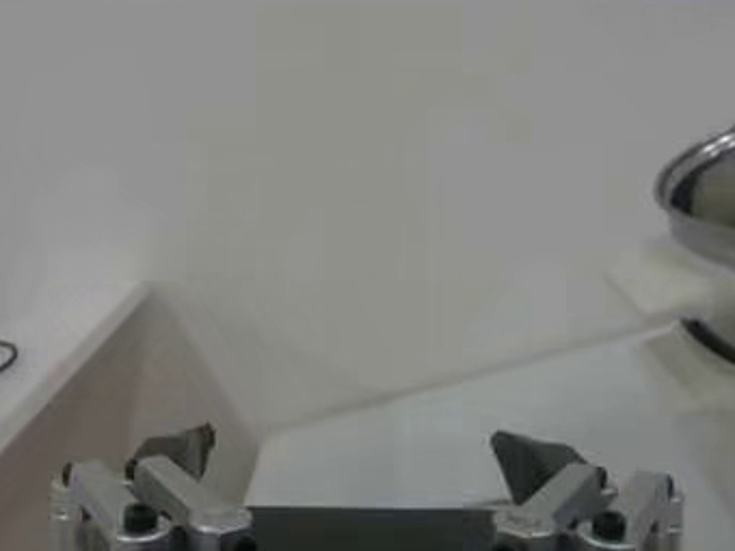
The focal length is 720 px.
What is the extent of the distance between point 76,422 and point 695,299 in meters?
0.663

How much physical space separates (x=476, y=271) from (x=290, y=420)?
0.827 feet

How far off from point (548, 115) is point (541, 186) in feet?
0.219

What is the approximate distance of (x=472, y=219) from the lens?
0.705 meters

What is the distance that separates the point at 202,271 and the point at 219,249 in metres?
0.030

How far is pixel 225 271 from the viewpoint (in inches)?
28.74

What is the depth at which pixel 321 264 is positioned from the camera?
28.47 inches

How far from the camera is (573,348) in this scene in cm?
73.1

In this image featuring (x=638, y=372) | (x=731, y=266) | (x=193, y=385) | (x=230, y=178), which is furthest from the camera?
(x=193, y=385)

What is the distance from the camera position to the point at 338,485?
626mm

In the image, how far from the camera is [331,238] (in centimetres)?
71.7

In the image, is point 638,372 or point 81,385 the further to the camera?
point 81,385

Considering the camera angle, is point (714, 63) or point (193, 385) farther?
point (193, 385)

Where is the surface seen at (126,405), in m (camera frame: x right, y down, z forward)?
(-0.266, 0.142, 0.769)

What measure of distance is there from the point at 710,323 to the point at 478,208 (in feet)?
1.106

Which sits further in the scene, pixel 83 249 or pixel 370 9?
pixel 83 249

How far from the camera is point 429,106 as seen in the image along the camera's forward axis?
68.1 centimetres

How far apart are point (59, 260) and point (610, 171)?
564 millimetres

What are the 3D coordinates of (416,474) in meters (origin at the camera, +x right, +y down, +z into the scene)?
(0.040, 0.169, 0.611)

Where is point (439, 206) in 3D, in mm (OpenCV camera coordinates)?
(69, -67, 704)

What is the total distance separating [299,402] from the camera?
0.758 m

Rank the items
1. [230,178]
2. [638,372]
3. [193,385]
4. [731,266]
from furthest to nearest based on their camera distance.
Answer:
[193,385] > [230,178] > [638,372] > [731,266]

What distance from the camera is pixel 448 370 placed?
743 millimetres
